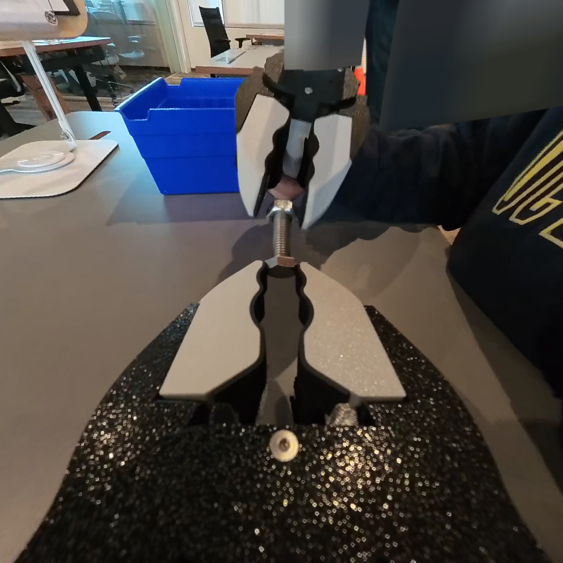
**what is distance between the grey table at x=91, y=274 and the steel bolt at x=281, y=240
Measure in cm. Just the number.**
21.4

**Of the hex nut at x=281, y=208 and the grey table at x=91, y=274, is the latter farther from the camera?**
Yes

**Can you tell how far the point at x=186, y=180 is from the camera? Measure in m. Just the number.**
0.323

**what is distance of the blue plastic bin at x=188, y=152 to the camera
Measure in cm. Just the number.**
29.3

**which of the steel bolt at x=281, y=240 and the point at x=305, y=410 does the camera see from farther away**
point at x=305, y=410

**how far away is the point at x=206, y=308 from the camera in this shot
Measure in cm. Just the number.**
9.3

